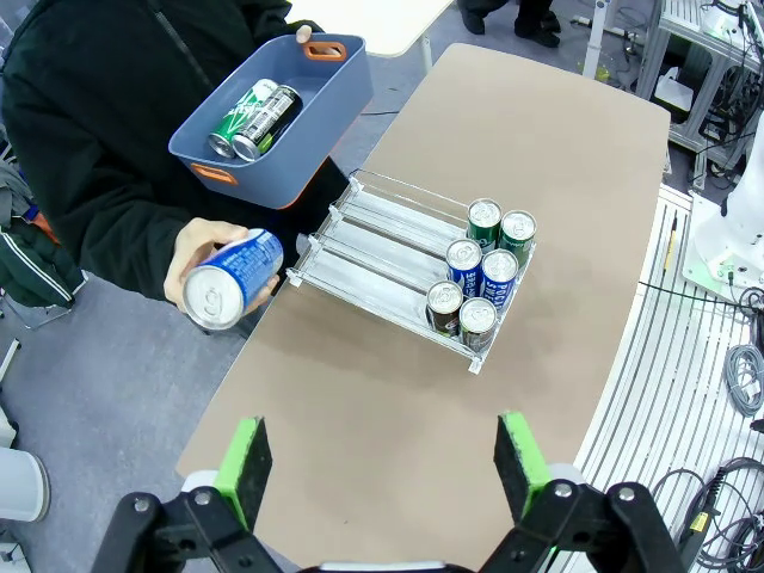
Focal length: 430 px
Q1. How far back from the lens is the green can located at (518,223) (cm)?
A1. It's roughly 60.5 cm from the lens.

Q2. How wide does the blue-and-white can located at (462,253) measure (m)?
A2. Close to 0.044 m.

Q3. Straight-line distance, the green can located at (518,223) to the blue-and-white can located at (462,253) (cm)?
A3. Roughly 9.7 cm in a straight line.

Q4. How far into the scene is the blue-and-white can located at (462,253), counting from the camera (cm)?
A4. Somewhere near 60.3 cm.

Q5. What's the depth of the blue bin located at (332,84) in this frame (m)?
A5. Depth: 0.528 m.

